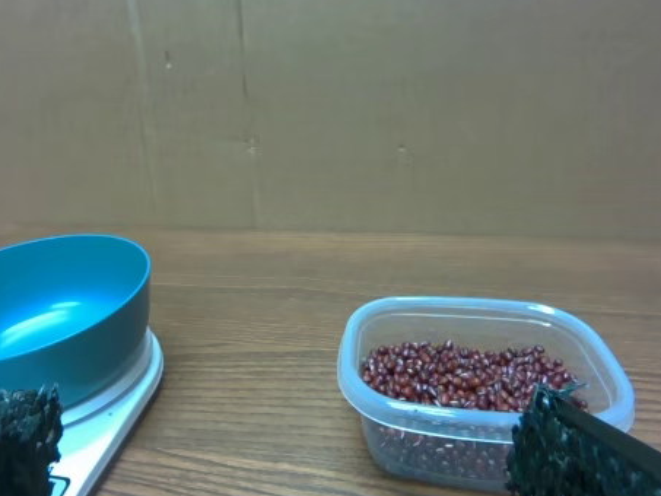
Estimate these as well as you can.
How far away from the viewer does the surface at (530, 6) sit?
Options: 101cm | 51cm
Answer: 51cm
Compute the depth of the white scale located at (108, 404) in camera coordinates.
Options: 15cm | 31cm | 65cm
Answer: 31cm
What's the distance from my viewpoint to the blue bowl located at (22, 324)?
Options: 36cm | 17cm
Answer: 36cm
